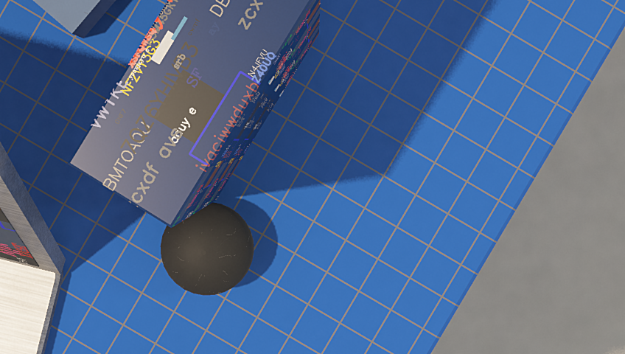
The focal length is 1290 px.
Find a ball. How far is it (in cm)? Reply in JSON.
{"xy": [208, 250], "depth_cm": 57.5}
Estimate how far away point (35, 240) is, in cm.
53.8
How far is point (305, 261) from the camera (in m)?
0.619
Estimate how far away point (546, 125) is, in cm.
61.6
